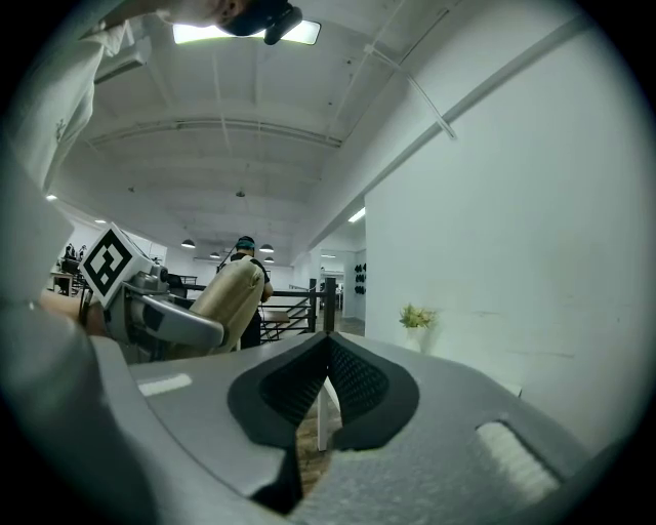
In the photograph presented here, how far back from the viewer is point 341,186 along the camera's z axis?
208.0 cm

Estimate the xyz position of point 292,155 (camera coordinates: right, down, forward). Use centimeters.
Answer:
(-69.6, -201.9, 265.1)

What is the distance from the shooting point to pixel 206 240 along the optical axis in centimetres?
535.7

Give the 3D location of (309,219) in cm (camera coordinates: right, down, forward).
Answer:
(-52.6, -106.4, 410.2)

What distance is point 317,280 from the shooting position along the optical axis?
13.313 ft

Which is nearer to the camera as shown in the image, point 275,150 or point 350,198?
point 350,198

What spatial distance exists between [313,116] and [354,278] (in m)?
4.534

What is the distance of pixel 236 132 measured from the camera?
1960 millimetres

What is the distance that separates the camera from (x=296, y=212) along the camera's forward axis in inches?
195.77

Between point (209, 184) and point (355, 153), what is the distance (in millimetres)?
3780

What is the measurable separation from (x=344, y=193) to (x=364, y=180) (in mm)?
504

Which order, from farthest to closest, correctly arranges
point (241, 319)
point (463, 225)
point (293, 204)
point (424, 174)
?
1. point (293, 204)
2. point (424, 174)
3. point (463, 225)
4. point (241, 319)

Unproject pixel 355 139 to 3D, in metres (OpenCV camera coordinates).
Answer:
(0.353, -1.584, 1.751)

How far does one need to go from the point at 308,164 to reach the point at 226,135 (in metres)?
1.705

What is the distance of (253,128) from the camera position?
1779mm

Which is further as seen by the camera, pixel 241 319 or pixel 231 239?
pixel 231 239

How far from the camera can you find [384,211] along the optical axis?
1.253m

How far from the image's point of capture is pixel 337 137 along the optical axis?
205.3 cm

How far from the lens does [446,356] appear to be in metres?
0.607

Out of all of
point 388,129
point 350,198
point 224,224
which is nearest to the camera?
point 388,129

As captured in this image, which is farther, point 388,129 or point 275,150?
point 275,150

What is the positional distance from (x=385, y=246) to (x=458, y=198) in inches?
25.64

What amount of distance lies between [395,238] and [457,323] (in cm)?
71.4
